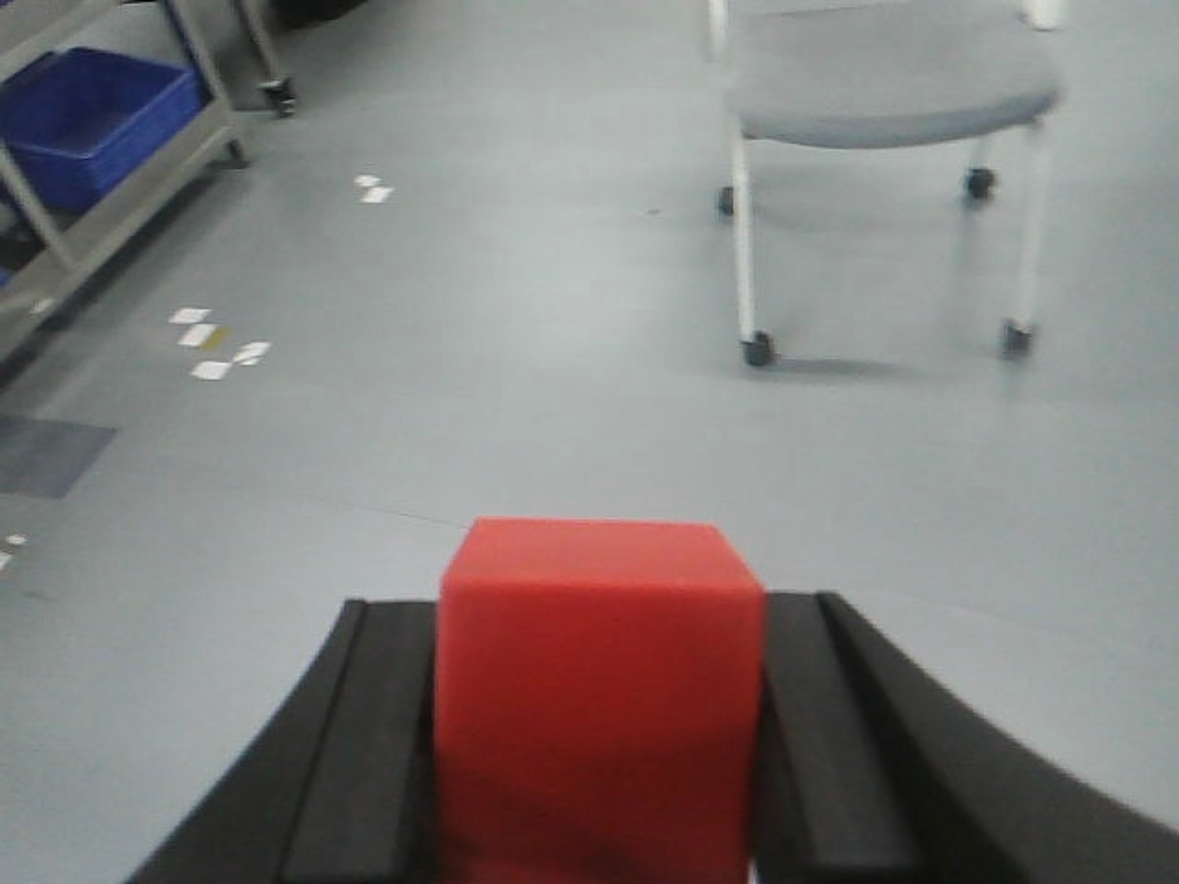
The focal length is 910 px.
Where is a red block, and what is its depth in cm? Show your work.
Position in the image: (599, 643)
Endpoints: (437, 701), (758, 701)
Span in pixels = 758 - 437 = 321 px
True span ≈ 3.4 cm
Distance = focal length * true span / span in pixels = 910 * 3.4 / 321 = 9.6 cm
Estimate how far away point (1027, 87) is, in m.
1.25
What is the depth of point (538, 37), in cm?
259.5
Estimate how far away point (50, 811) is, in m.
1.17
